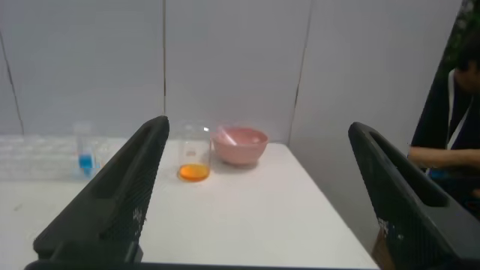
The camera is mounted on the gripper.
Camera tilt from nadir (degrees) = 70
